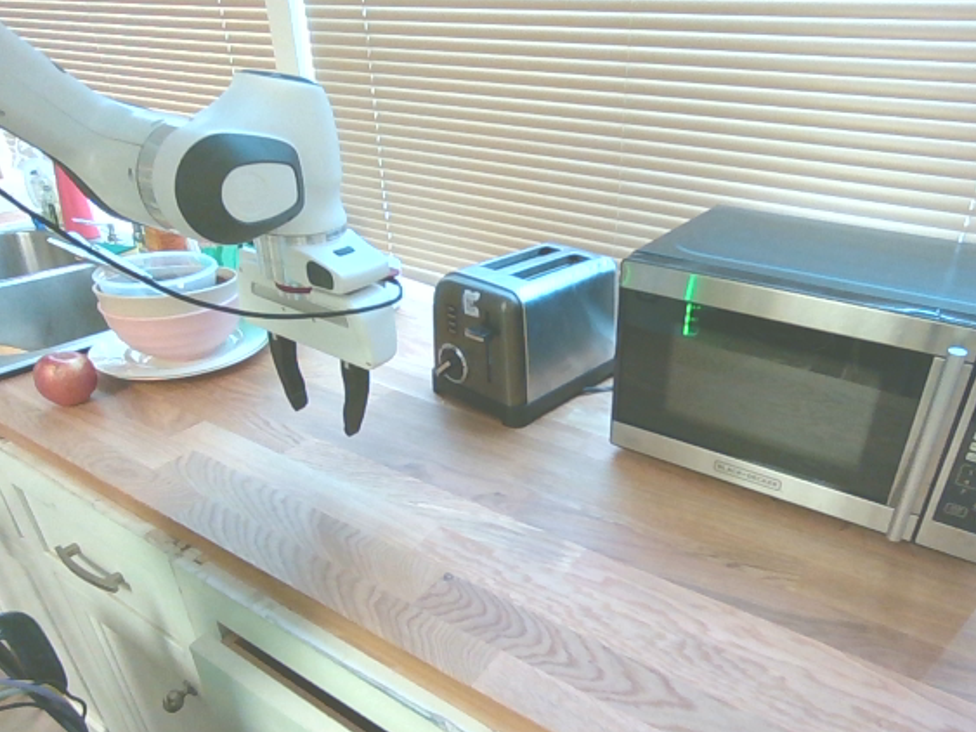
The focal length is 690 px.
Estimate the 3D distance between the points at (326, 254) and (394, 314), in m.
0.081
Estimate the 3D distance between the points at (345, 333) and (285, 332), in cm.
9.4
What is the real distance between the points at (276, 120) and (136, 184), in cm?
11.9
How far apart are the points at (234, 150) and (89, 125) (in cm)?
12.8
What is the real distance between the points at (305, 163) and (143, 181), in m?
0.126
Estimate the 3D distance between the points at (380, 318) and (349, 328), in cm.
3.3
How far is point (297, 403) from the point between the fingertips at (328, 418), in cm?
4.2
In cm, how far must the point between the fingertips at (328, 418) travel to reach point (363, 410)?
5.8
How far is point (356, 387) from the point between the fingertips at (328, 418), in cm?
8.4
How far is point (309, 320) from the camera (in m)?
0.683
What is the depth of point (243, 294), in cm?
72.6
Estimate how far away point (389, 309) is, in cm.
65.8
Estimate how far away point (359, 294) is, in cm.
63.8
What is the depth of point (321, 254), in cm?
62.8
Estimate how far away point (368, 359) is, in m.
0.657
